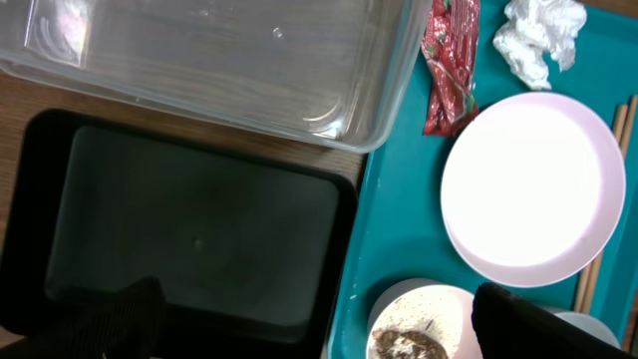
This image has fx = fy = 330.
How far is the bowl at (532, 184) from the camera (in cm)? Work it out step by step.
Real span ~ 18.6 cm
Edges: (533, 93), (533, 286)
Span in the image = 286 - 93 = 193 px
Distance from the camera = focal length * real span / span in the image = 330 * 18.6 / 193 = 31.8 cm
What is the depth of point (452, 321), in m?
0.319
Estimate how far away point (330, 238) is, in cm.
31.9
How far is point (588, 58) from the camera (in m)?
0.320
